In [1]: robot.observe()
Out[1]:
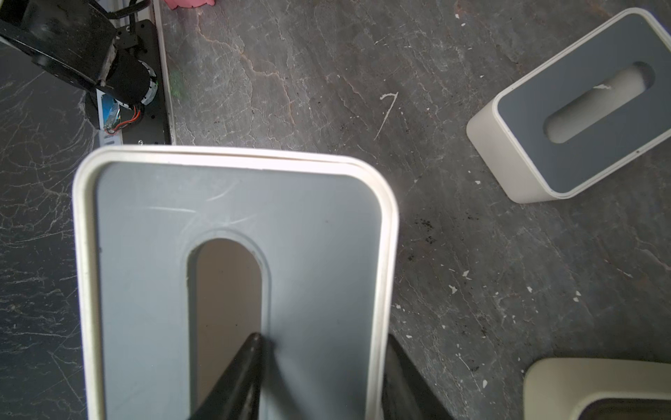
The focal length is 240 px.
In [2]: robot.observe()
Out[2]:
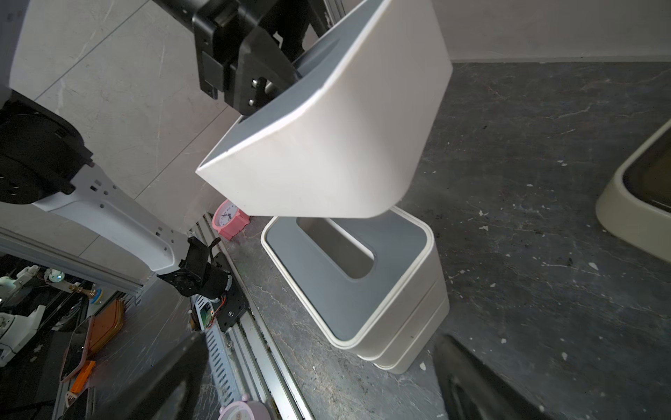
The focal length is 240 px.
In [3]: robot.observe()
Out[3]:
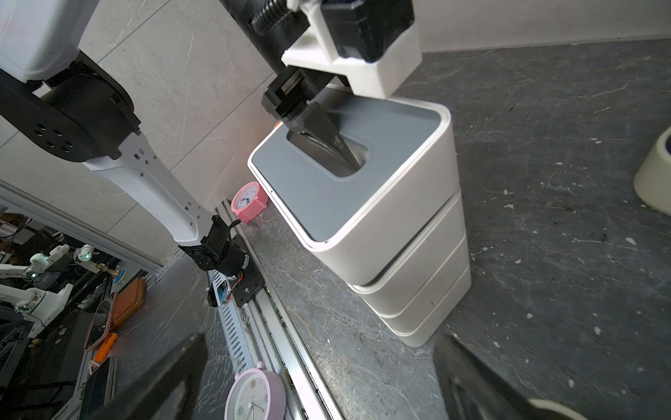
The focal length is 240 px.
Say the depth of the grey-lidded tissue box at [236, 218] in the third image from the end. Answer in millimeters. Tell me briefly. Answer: 83 millimetres or so.
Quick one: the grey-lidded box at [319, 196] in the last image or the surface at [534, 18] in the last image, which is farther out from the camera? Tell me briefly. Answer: Farther: the surface at [534, 18] in the last image
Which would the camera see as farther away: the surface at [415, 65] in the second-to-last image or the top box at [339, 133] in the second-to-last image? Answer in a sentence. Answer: That would be the surface at [415, 65] in the second-to-last image.
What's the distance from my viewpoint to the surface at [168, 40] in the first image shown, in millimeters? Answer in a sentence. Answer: The depth is 371 millimetres.
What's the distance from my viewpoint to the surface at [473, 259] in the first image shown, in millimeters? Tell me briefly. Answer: 300 millimetres, roughly.
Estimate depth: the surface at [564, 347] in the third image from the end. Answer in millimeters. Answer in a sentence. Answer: It's 283 millimetres away.
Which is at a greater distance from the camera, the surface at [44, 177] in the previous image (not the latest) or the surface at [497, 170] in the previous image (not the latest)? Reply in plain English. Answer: The surface at [497, 170] in the previous image (not the latest), by depth.
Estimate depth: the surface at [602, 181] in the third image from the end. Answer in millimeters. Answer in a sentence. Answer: The camera is 287 millimetres from the surface at [602, 181] in the third image from the end.
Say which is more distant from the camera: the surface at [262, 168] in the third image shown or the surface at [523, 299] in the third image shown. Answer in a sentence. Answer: The surface at [523, 299] in the third image shown is farther.
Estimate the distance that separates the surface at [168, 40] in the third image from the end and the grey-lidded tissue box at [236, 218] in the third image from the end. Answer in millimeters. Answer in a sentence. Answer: The distance is about 439 millimetres.
